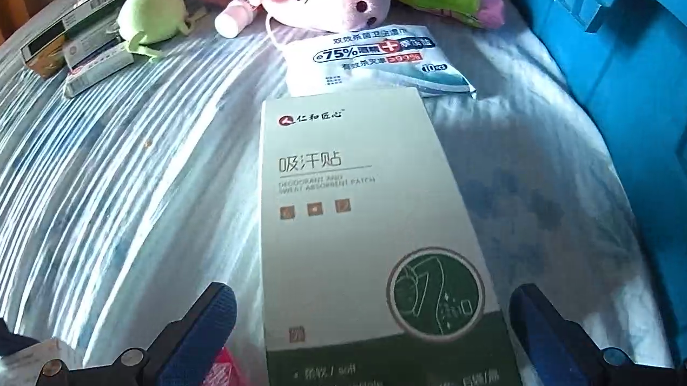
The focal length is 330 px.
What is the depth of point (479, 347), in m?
0.086
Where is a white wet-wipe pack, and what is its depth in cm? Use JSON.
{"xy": [375, 58], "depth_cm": 20.8}
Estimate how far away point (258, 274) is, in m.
0.125
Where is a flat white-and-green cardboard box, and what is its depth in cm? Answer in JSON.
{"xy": [369, 252], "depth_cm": 10.3}
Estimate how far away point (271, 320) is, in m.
0.088
